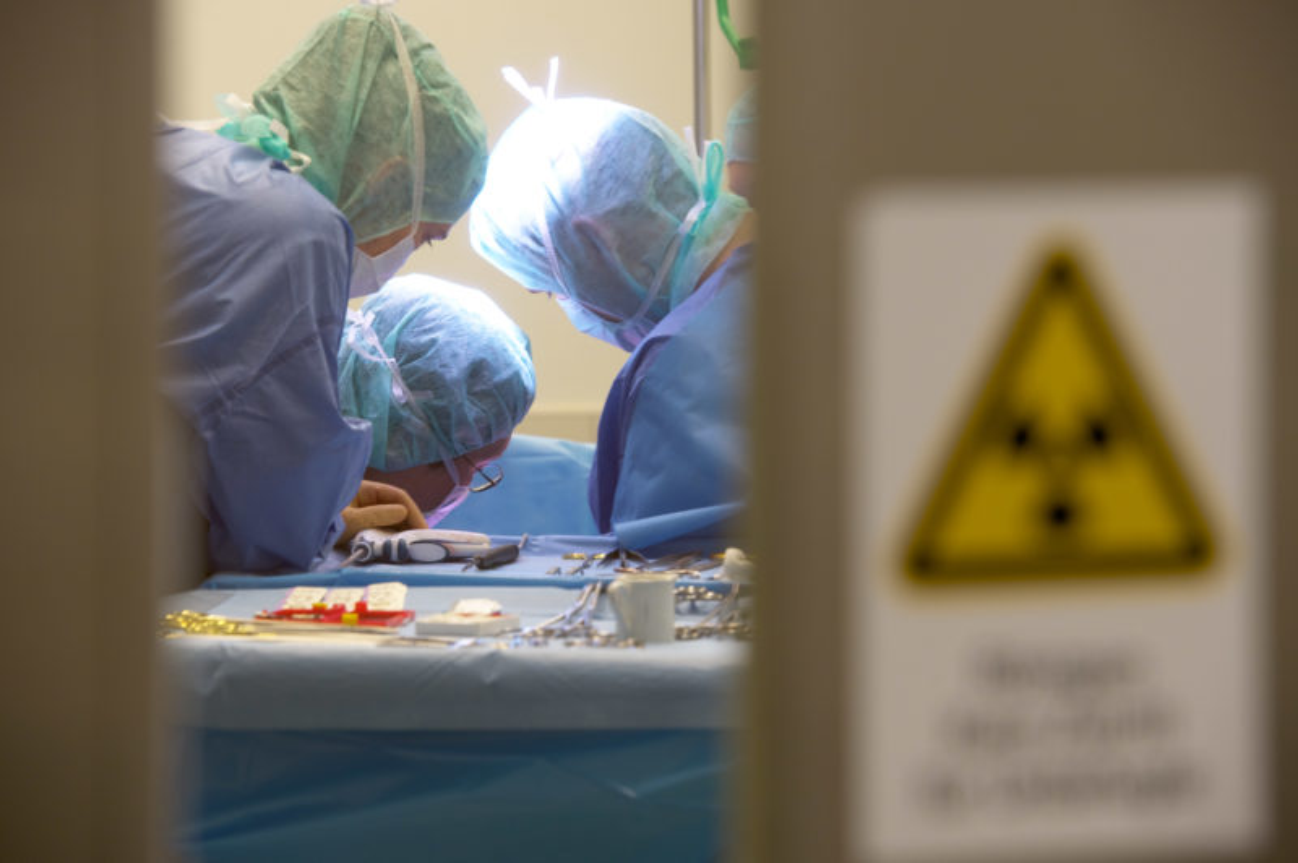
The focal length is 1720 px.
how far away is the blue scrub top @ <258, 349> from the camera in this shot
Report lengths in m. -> The blue scrub top @ <258, 349> sits about 1.540 m away.
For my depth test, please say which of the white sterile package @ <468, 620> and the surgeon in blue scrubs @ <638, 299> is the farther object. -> The surgeon in blue scrubs is deeper.
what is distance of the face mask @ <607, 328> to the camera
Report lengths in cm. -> Roughly 206.2 cm.
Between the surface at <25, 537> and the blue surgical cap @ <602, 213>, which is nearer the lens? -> The surface at <25, 537> is nearer.
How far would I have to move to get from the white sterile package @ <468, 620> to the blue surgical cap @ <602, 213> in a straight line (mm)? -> roughly 633 mm
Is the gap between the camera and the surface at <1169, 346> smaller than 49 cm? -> Nope
